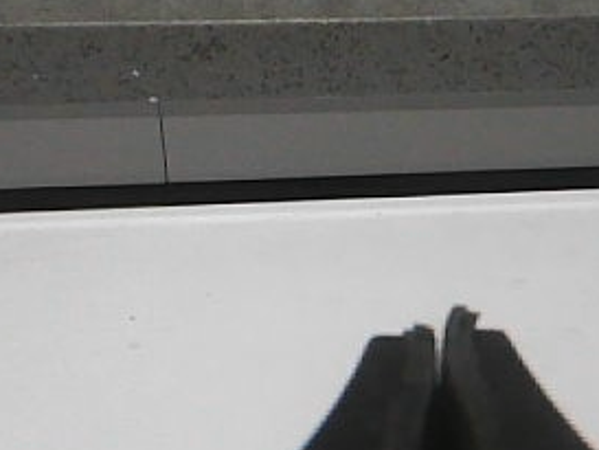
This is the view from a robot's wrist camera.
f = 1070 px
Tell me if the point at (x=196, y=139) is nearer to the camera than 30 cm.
no
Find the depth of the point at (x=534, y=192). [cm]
about 54.1 cm
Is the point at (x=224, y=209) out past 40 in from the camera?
no
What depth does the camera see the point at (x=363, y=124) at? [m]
about 0.531 m
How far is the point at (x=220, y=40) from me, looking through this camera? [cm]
about 49.6 cm
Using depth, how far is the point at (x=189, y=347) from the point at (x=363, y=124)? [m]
about 0.153 m
